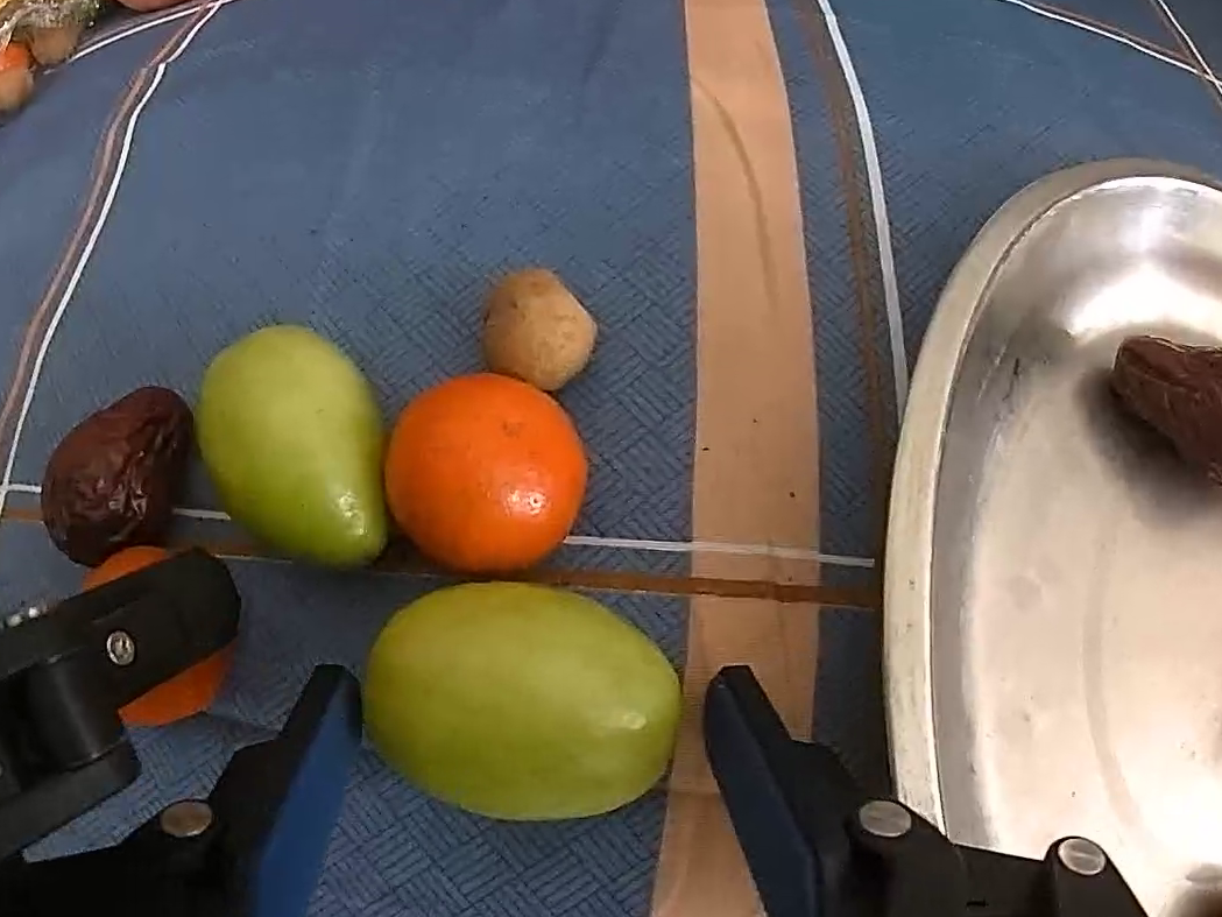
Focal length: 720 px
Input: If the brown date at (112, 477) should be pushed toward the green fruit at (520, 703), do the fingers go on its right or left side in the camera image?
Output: left
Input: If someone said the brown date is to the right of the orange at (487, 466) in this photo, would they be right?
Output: no
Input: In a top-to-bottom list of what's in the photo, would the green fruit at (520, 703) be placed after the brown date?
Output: yes
